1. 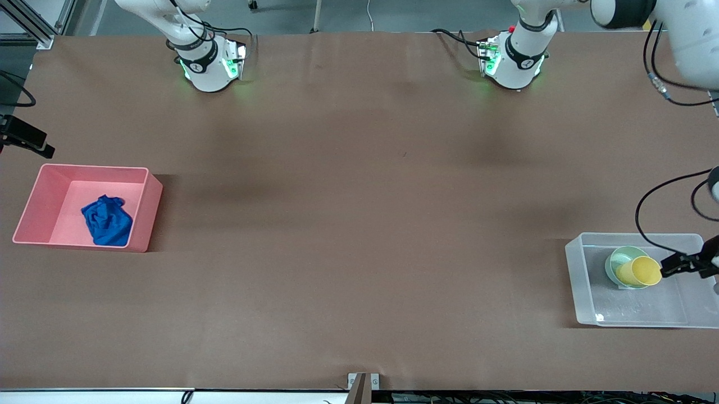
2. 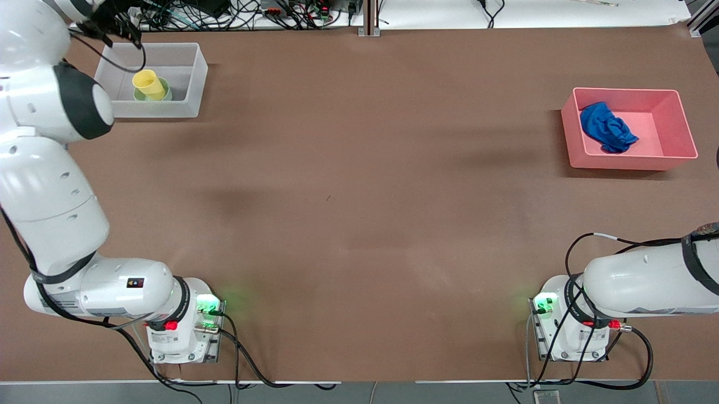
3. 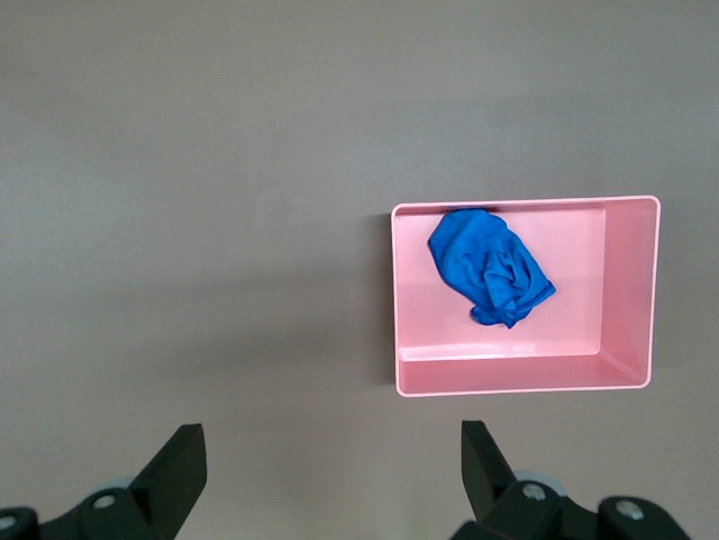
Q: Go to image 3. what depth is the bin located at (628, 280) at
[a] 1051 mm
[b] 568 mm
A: [b] 568 mm
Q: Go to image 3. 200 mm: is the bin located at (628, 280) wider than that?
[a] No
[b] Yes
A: [b] Yes
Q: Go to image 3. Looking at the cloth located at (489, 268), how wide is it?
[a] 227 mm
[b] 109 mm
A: [b] 109 mm
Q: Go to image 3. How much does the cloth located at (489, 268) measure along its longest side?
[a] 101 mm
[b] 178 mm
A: [b] 178 mm
